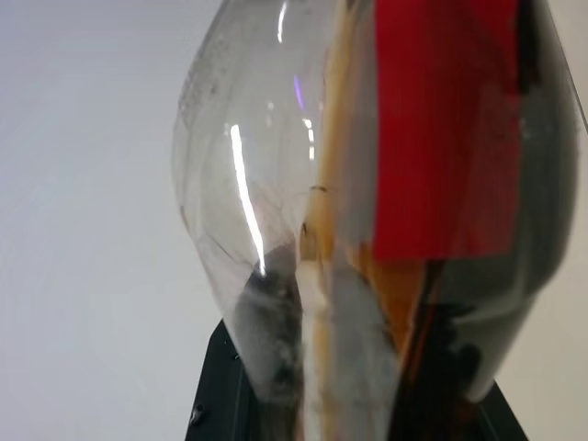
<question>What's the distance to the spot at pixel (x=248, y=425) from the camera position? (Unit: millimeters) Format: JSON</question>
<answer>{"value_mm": 74}</answer>
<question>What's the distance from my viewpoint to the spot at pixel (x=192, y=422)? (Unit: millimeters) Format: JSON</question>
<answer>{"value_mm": 65}</answer>
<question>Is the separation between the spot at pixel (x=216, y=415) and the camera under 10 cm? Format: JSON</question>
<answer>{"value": true}</answer>
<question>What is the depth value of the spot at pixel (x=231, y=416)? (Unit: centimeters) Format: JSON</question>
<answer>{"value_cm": 6.4}</answer>
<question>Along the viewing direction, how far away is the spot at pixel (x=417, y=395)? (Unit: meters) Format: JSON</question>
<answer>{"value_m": 0.062}</answer>
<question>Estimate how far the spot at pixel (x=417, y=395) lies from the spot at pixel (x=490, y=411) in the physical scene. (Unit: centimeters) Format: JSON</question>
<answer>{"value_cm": 1.5}</answer>
